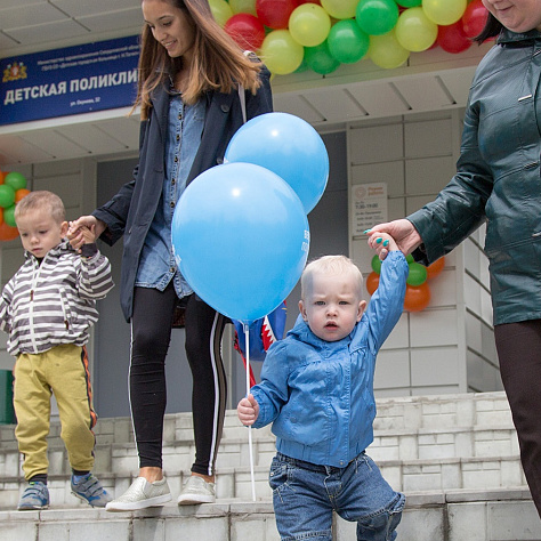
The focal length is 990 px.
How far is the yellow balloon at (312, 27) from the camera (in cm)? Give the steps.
Edges: (309, 3), (309, 47)
Real size ≈ 28.7 cm
Size in pixels = 47 - 3 = 44 px
Distance = focal length * real size / size in pixels = 990 * 28.7 / 44 = 645.8 cm
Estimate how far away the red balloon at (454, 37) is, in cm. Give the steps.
Edges: (435, 41), (472, 41)
Real size ≈ 23.7 cm
Size in pixels = 472 - 435 = 37 px
Distance = focal length * real size / size in pixels = 990 * 23.7 / 37 = 634.1 cm
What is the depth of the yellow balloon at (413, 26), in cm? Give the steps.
Edges: (416, 6), (416, 52)
Real size ≈ 29.0 cm
Size in pixels = 52 - 6 = 46 px
Distance = focal length * real size / size in pixels = 990 * 29.0 / 46 = 624.1 cm
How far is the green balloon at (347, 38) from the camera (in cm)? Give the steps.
Edges: (348, 19), (348, 63)
Real size ≈ 29.0 cm
Size in pixels = 63 - 19 = 44 px
Distance = focal length * real size / size in pixels = 990 * 29.0 / 44 = 652.5 cm
